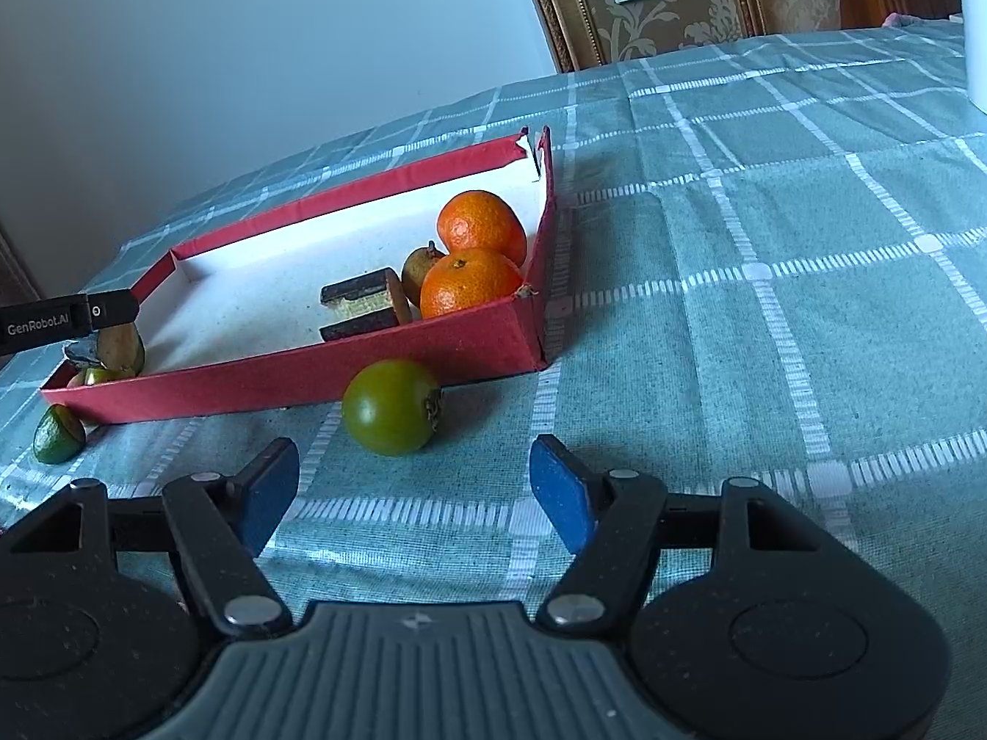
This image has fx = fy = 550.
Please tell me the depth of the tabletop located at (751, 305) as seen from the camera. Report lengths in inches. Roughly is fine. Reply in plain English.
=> Measured from the camera, the tabletop located at (751, 305) is 7 inches away.
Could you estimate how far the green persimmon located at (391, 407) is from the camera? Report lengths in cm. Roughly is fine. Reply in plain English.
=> In this image, the depth of the green persimmon located at (391, 407) is roughly 18 centimeters.
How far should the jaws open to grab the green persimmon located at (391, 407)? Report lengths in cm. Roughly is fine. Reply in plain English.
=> From the image, the width of the green persimmon located at (391, 407) is estimated at 3 centimeters.
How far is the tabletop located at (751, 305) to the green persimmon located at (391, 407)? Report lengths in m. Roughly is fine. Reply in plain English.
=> The estimated distance from the green persimmon located at (391, 407) to the tabletop located at (751, 305) is 0.14 meters.
